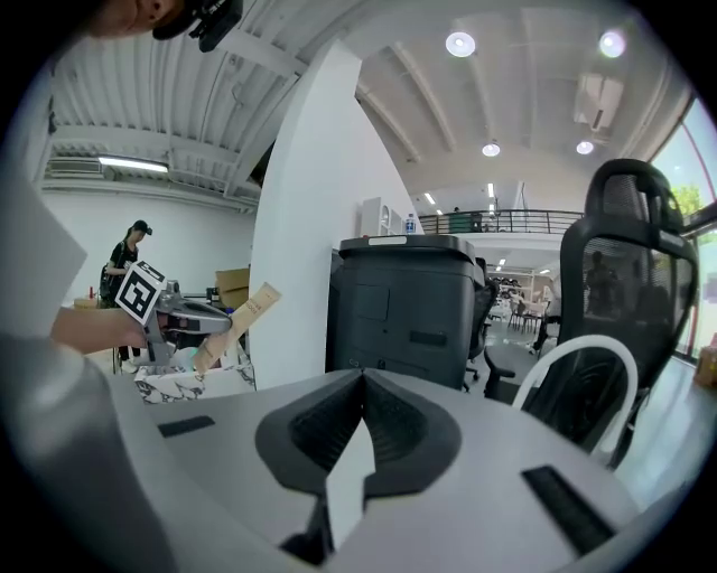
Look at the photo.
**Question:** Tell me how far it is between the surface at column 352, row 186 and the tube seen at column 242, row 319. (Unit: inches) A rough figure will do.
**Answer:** 76 in

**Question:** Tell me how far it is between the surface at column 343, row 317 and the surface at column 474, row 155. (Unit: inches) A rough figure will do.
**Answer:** 237 in

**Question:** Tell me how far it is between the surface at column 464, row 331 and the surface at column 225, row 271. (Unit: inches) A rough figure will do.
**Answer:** 81 in

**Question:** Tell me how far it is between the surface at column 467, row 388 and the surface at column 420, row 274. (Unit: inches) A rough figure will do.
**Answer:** 51 in

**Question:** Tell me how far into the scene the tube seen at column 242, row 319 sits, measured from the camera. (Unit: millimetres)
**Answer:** 274 mm

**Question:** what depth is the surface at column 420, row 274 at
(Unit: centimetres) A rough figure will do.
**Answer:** 52 cm

